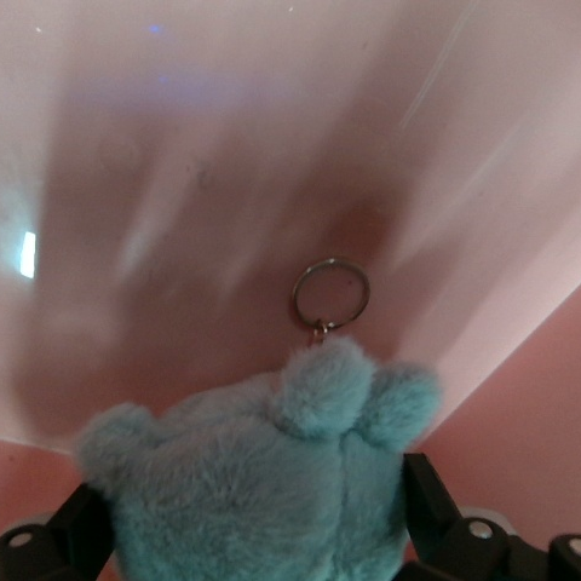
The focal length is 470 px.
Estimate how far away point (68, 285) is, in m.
0.128
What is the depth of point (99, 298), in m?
0.132
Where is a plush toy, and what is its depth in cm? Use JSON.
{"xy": [265, 478], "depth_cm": 12.1}
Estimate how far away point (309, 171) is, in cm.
12.3
